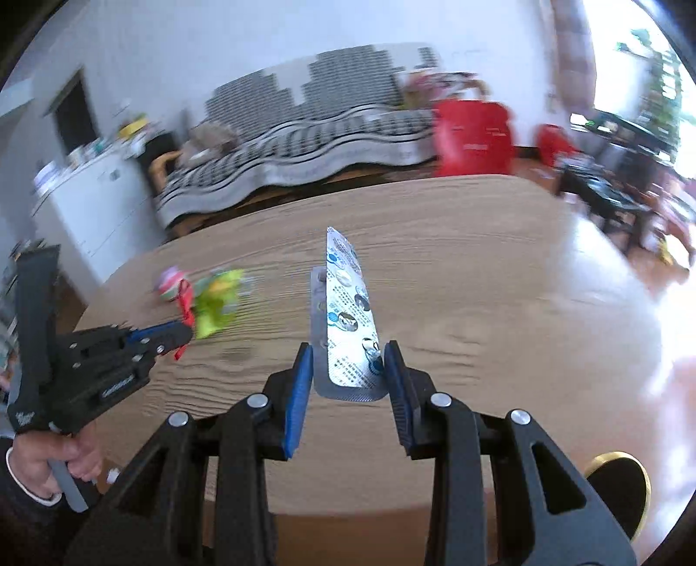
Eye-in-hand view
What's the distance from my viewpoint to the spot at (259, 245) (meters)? 0.444 meters
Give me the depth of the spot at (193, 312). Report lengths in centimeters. 32.8 centimeters
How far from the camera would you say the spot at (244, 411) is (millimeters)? 71 millimeters
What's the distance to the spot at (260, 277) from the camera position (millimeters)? 377 millimeters
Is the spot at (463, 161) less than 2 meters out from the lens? Yes
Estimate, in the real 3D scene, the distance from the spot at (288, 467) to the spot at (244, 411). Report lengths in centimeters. 15.9 centimeters
